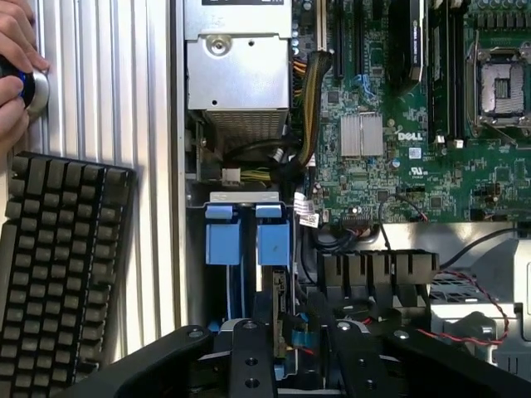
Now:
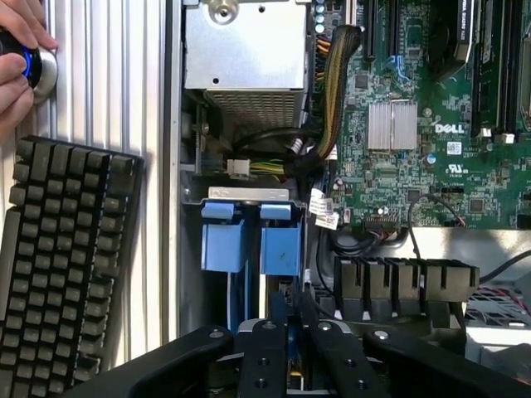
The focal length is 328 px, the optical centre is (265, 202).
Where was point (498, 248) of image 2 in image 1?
[456, 238]
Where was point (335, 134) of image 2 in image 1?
[314, 144]
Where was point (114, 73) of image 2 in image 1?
[104, 91]
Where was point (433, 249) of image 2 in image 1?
[402, 242]
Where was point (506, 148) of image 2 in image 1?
[458, 152]
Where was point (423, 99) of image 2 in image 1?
[387, 112]
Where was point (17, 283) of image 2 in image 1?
[14, 294]
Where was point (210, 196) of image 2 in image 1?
[211, 200]
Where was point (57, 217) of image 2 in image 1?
[54, 229]
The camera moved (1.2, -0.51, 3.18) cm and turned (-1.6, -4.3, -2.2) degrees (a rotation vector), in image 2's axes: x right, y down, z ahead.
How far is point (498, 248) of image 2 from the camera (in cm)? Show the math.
Same point in image 1: (456, 238)
Lens distortion: small
Corrected for the turn = (456, 238) rotated by (1.6, 4.3, 2.2) degrees = (488, 238)
Disparity in x = 488 - 498 = -10 px
Pixels from centre = 488 - 265 = 223 px
Depth = (focal length × move right - pixels from centre × move ahead) / disparity = (328 × 1.2 - 223 × 3.18) / (-10) = (393.6 - 709.14) / (-10) = -315.54 / (-10) = 31.6 cm
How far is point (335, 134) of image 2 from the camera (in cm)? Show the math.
Same point in image 1: (314, 144)
Lens distortion: small
Corrected for the turn = (314, 144) rotated by (1.6, 4.3, 2.2) degrees = (342, 136)
Disparity in x = 342 - 335 = 7 px, too small to triangulate
Estimated depth ≈ 23.8 cm
